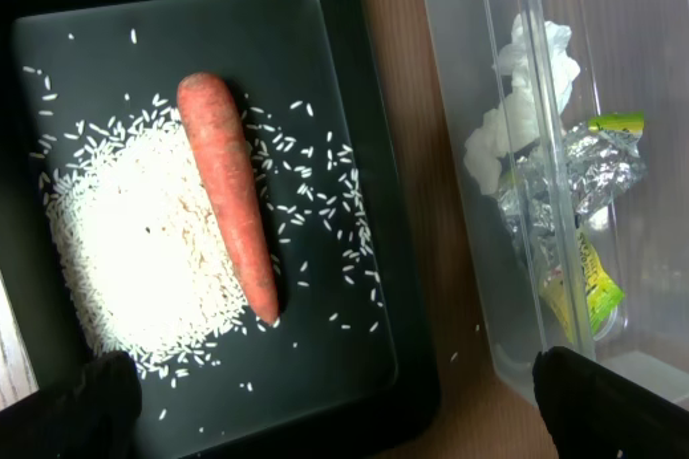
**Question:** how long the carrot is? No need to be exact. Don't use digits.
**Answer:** Fourteen centimetres

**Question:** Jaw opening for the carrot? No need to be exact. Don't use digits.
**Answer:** Two centimetres

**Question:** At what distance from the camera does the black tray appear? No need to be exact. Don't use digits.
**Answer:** Twenty-seven centimetres

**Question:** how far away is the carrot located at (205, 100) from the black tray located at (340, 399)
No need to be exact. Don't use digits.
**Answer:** Nineteen centimetres

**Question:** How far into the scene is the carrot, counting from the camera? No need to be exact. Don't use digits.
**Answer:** Twenty-two centimetres

